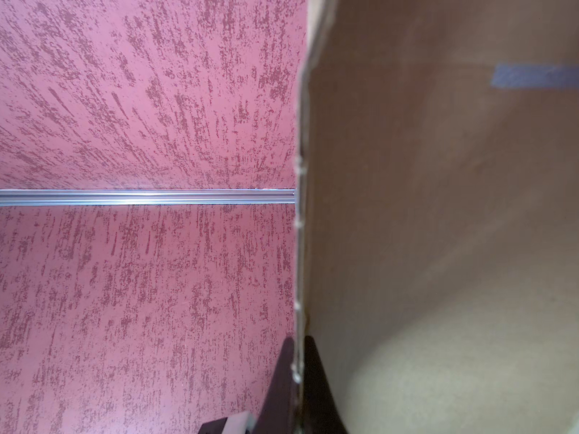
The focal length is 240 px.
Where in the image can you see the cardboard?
[478,225]

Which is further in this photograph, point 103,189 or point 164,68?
point 103,189

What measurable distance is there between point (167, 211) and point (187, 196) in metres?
0.075

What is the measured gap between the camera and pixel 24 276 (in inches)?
25.78

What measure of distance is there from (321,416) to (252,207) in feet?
2.554

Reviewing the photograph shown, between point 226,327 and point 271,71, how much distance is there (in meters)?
0.615

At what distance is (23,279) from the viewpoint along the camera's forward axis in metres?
0.652

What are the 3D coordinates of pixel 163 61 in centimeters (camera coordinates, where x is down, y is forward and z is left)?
(-21.9, 36.5, 18.9)

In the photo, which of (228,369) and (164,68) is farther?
(228,369)

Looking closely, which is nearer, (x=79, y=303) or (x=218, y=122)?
(x=218, y=122)

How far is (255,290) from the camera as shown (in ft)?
2.444

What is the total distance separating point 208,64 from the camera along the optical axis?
0.377m

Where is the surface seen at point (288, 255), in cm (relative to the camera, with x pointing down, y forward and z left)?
(11.5, 79.5, 0.2)

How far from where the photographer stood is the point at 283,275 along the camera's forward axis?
77.3 cm

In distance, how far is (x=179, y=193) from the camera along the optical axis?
0.768 m

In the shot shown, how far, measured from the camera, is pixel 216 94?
43.3 centimetres

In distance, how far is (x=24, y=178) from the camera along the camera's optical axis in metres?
0.633

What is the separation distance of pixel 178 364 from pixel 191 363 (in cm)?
3.2
